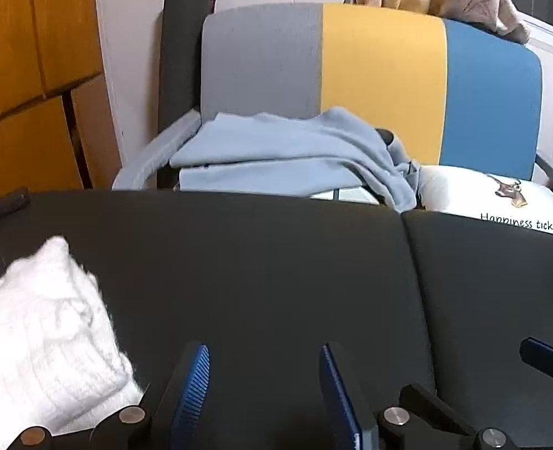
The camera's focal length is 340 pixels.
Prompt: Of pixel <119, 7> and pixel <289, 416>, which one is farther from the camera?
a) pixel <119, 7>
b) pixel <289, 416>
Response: a

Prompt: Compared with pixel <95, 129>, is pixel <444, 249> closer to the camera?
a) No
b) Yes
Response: b

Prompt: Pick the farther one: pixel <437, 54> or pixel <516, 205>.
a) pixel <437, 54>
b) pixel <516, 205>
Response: a

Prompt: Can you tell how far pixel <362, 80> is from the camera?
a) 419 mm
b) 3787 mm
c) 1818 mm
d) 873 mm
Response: d

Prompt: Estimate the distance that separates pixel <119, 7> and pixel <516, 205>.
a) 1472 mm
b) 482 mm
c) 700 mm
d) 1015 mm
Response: a

